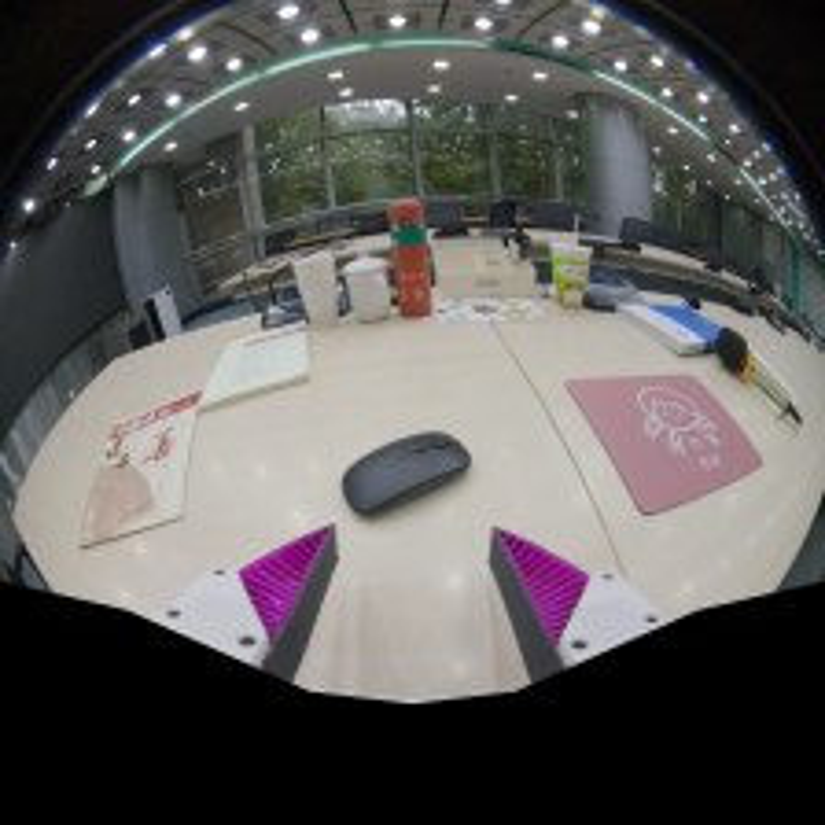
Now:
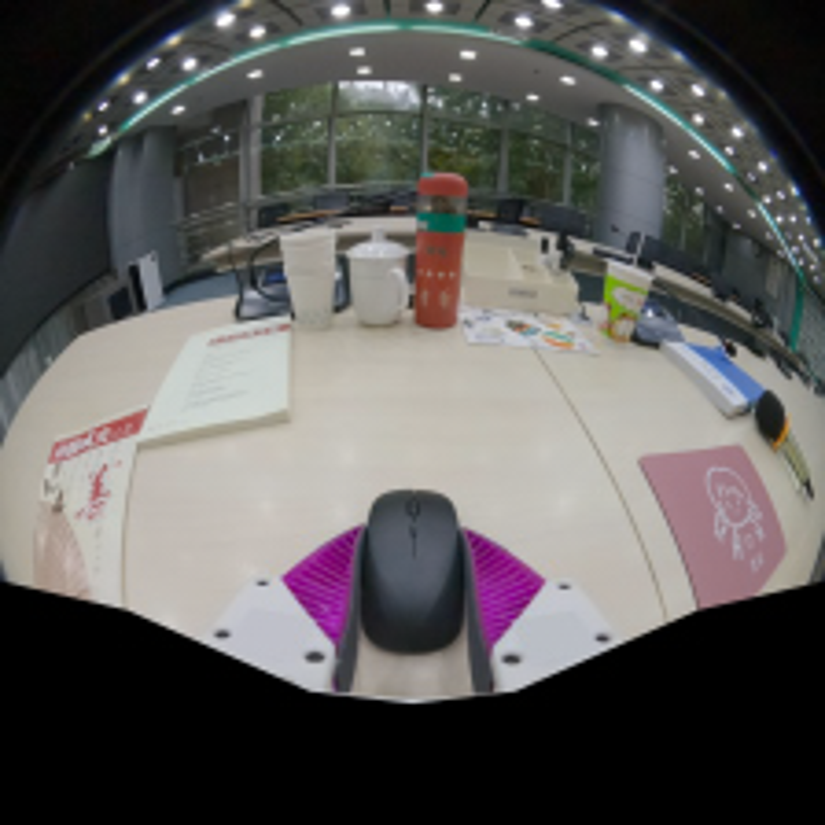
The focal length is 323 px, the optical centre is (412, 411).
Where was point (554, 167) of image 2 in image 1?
[546, 164]
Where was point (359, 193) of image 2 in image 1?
[361, 211]
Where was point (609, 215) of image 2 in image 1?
[598, 205]
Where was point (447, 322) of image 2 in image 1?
[423, 312]
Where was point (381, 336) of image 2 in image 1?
[374, 327]
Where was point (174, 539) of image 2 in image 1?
[229, 453]
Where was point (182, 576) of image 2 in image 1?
[233, 471]
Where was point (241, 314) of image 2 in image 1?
[267, 324]
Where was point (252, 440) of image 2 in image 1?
[284, 395]
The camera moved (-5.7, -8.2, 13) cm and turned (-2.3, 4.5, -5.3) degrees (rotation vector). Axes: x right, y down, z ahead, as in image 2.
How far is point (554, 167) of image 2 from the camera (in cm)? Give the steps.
Match in image 1: (546, 164)
Lens distortion: too large to triangulate
Depth ≈ 385.5 cm
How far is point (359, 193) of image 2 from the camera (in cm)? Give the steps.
Match in image 1: (361, 211)
Lens distortion: too large to triangulate
Depth ≈ 384.9 cm
